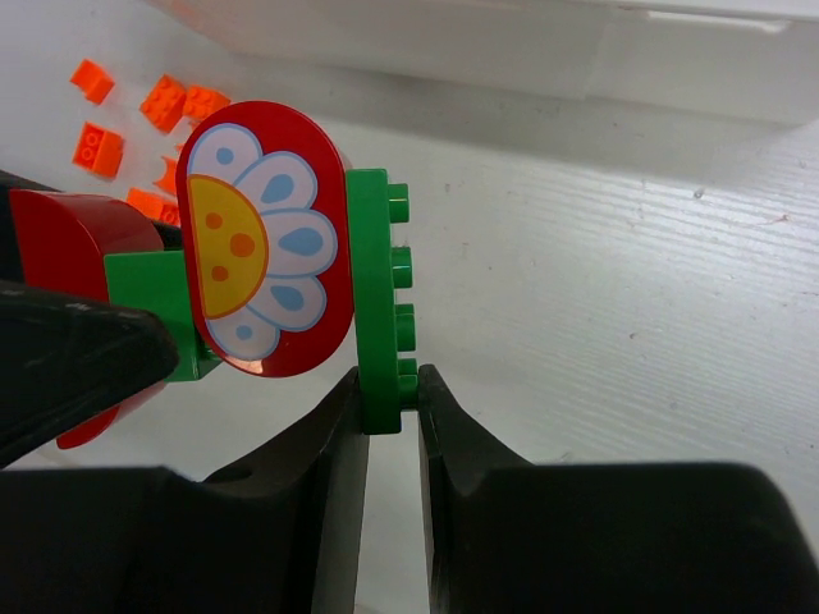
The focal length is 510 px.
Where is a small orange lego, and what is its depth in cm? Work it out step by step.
Location: (97, 154)
Endpoints: (92, 172), (106, 131)
Apparent size = sqrt((106 - 92)**2 + (172 - 131)**2) = 43 px
Real size ~ 2.3 cm
Depth = focal length * real size / apparent size = 510 * 2.3 / 43 = 27.3 cm
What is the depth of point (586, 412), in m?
0.219
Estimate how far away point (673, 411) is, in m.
0.211
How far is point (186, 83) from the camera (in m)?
0.263
